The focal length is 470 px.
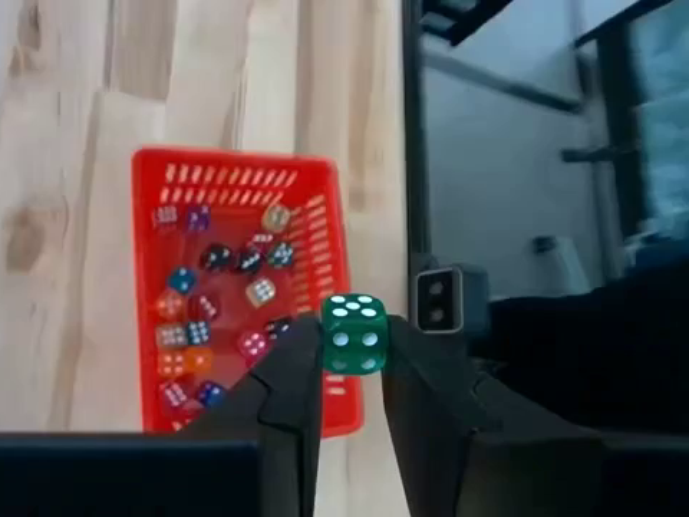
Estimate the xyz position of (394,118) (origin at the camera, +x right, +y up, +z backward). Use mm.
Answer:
(39, 113, -381)

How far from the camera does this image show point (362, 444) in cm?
31.4

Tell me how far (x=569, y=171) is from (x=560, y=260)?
0.418 metres

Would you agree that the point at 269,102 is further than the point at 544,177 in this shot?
No

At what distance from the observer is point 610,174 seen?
6.427ft

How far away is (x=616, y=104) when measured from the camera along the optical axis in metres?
1.985

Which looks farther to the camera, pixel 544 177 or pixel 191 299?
pixel 544 177

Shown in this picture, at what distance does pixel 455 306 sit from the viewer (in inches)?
12.26

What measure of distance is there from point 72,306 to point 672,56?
224.7cm

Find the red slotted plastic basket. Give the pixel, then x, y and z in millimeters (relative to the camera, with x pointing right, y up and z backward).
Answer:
[154, 187], at (-105, 39, -248)

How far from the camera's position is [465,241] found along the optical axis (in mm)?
1566

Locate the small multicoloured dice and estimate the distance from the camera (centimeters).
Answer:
(205, 306), 26.5 centimeters

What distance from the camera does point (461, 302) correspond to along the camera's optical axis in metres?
0.308

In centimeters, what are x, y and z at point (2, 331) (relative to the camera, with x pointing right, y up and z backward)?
(-17.9, -3.8, -22.7)

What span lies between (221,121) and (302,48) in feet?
0.308

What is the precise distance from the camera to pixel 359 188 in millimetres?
352

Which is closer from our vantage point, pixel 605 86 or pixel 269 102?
pixel 269 102

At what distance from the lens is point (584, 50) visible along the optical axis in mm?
2131

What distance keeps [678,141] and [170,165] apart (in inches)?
80.22
